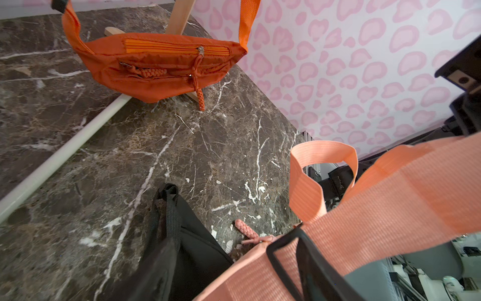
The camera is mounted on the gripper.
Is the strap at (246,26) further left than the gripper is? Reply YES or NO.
NO
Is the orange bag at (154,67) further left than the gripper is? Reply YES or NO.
YES
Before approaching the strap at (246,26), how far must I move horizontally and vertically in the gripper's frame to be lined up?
Go 0.9 inches right and 5.6 inches up.
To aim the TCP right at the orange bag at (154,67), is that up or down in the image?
Move up in the image.
